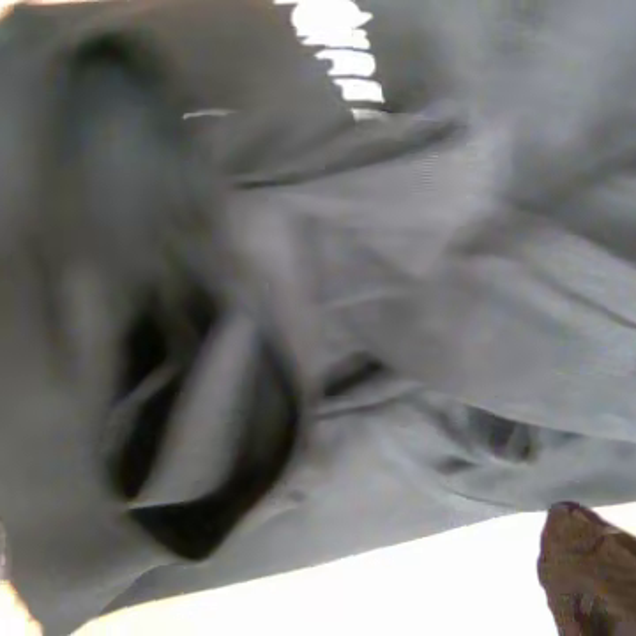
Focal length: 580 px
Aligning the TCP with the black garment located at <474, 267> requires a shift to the right.
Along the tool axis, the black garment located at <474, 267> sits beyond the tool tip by 4 in.
